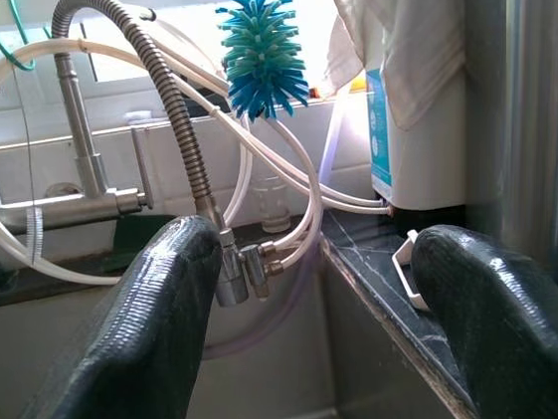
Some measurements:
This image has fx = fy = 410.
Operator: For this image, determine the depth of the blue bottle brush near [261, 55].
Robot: I'd say 9.8 inches.
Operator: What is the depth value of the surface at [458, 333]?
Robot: Depth: 3.2 inches.
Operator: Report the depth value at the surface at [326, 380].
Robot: The camera is 17.8 inches from the surface at [326, 380].
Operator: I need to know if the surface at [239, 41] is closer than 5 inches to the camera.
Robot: No
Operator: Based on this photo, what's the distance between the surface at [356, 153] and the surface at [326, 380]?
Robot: That's roughly 10.3 inches.
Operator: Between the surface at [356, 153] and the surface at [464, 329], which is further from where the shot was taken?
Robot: Looks like the surface at [356, 153].
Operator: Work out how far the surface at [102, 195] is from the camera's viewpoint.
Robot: Maybe 14.8 inches.
